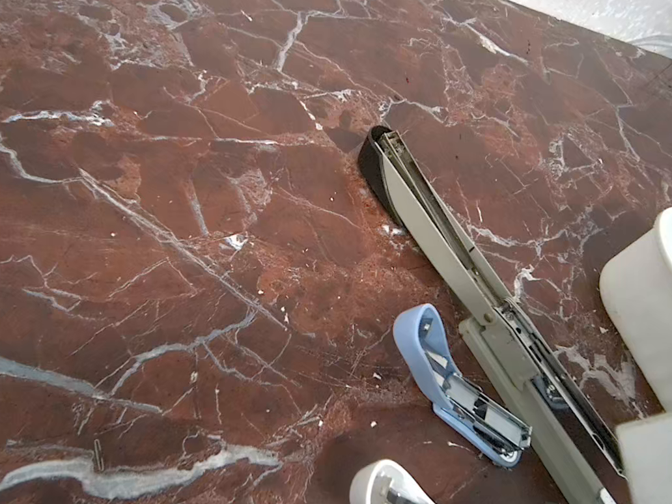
the surface at x=596, y=303 or the surface at x=305, y=415 nearer camera: surface at x=305, y=415
greater camera distance (the surface at x=316, y=464, the surface at x=300, y=129): surface at x=300, y=129
camera-to-surface at x=234, y=503 distance (centimetres): 18.9
the surface at x=338, y=218 camera range (centimetres): 29.6
measured distance the surface at x=234, y=503 to the surface at x=338, y=218 (centimetres): 17.2
point-to-point distance the surface at x=596, y=303–the surface at x=305, y=415 (centimetres): 26.6
